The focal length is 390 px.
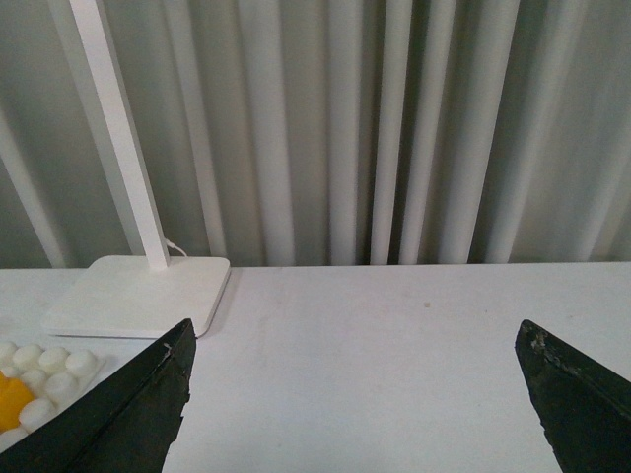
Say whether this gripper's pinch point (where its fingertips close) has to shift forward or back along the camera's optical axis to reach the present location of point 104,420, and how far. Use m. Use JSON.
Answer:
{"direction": "back", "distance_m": 0.035}

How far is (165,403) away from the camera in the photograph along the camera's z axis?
0.273 feet

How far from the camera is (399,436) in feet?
1.171

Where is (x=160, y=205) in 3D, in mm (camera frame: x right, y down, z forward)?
(-250, -58, 628)

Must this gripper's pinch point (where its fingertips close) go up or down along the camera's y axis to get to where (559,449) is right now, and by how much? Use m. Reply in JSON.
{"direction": "down", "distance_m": 0.023}

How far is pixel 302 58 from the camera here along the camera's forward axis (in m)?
0.507

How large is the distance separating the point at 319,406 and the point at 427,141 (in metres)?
0.364

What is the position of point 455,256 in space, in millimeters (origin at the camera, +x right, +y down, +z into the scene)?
(218, 24, 616)

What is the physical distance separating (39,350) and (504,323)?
1.768 feet

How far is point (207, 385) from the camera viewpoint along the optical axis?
16.19 inches

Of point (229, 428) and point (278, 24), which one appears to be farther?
point (278, 24)

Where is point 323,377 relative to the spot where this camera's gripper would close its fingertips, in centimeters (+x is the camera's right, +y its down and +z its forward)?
(0.1, 12.3, 31.7)

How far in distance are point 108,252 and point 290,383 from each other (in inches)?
17.38

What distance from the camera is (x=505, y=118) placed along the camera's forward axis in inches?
20.98

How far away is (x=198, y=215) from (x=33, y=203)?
0.250m

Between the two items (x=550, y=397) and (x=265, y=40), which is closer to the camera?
(x=550, y=397)

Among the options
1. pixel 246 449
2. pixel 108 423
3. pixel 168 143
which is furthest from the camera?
pixel 168 143

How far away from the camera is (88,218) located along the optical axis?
640 millimetres

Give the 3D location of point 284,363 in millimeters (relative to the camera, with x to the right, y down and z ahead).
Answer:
(-35, 136, 436)

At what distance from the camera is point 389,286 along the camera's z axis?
1.855 feet

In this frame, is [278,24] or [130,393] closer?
[130,393]

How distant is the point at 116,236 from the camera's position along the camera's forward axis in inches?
25.82

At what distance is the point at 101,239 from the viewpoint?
66.0cm

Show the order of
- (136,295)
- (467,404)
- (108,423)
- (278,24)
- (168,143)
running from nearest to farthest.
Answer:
1. (108,423)
2. (467,404)
3. (278,24)
4. (136,295)
5. (168,143)

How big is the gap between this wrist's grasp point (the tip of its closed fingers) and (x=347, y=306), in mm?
429

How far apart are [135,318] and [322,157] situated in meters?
0.332

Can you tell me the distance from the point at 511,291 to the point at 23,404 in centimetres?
58.4
